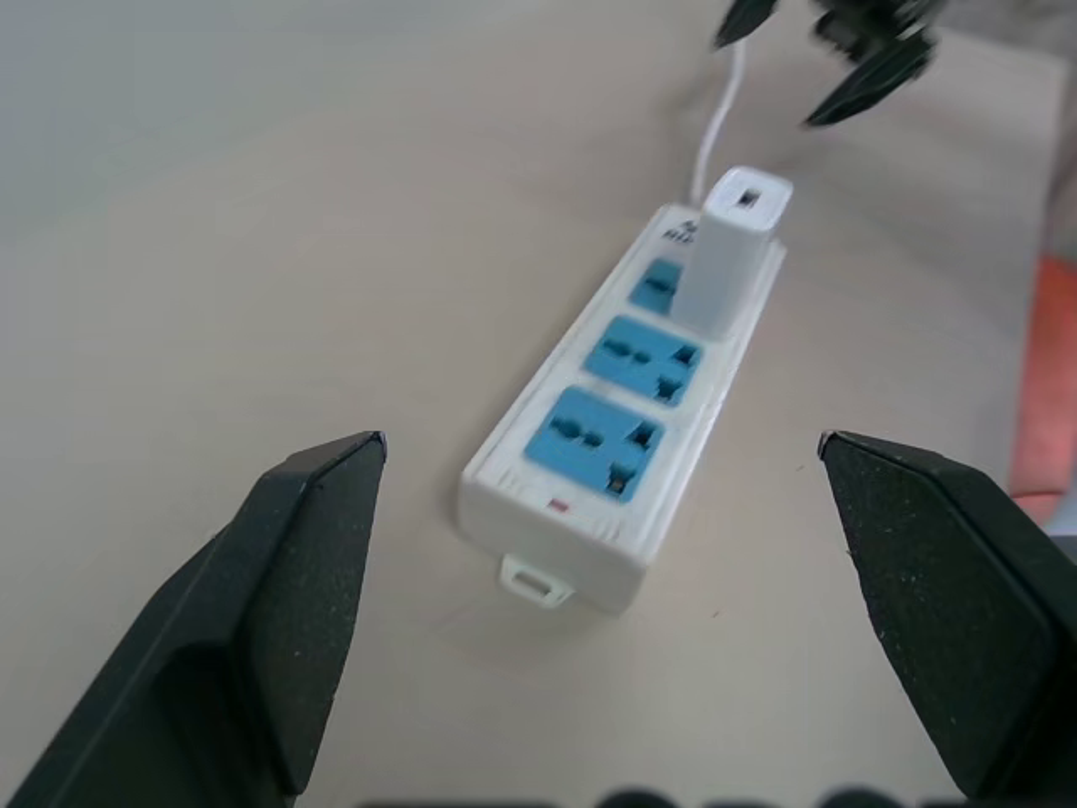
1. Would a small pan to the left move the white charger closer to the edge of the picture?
yes
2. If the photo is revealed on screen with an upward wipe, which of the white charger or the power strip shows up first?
the power strip
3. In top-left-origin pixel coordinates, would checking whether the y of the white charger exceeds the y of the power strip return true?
no
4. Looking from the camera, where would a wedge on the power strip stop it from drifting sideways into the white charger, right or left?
right
